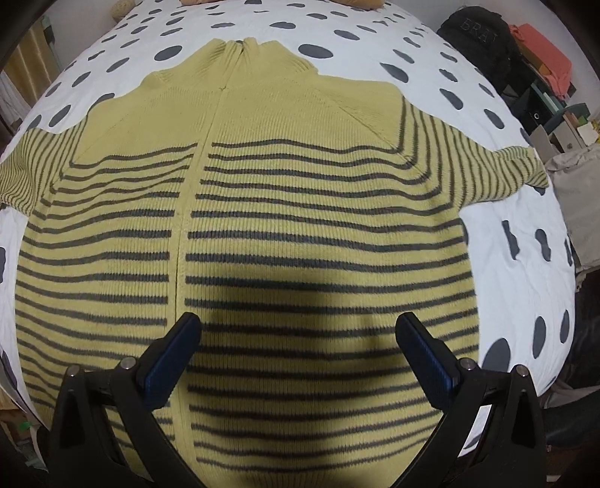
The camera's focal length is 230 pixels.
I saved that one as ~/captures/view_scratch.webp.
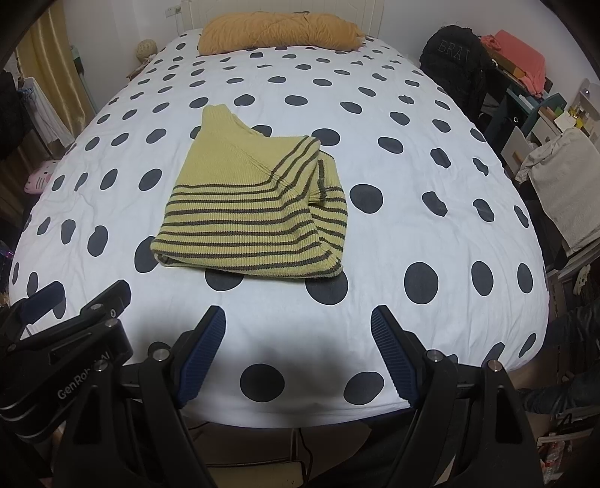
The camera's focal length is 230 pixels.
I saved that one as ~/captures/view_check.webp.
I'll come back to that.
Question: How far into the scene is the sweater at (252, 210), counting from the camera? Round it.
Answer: Approx. 30 centimetres.

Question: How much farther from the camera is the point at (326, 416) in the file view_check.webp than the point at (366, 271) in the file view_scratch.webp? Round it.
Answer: 10 centimetres.

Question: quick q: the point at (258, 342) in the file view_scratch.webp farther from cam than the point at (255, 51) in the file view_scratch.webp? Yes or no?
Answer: No.

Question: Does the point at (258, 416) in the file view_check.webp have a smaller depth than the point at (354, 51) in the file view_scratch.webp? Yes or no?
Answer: Yes.

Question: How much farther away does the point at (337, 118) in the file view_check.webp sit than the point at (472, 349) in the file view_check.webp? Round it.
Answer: Approx. 21 centimetres.

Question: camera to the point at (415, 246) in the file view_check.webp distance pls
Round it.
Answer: Approx. 33 centimetres.

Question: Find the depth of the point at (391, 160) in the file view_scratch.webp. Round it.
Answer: Approx. 21 centimetres.

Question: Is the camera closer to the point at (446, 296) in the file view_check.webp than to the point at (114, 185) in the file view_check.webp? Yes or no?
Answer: Yes.

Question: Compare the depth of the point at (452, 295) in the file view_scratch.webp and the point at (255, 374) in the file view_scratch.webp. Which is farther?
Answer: The point at (452, 295) in the file view_scratch.webp.

